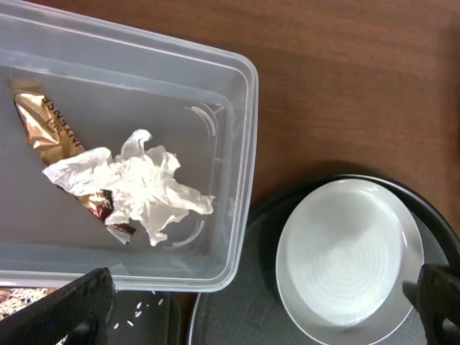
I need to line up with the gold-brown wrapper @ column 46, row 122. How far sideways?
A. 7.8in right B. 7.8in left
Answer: B
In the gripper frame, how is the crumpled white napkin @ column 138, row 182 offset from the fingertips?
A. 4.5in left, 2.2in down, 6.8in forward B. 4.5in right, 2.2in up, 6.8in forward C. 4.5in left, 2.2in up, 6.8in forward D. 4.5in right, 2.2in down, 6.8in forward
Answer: A
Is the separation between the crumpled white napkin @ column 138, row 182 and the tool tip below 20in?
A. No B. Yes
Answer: B
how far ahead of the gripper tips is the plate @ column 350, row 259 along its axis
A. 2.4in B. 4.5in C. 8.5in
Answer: C
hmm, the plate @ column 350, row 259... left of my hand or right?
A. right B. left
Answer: A
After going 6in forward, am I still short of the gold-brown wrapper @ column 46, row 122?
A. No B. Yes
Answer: B
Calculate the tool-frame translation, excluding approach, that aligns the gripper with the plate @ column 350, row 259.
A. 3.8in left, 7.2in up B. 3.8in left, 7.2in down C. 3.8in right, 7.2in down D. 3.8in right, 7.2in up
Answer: C
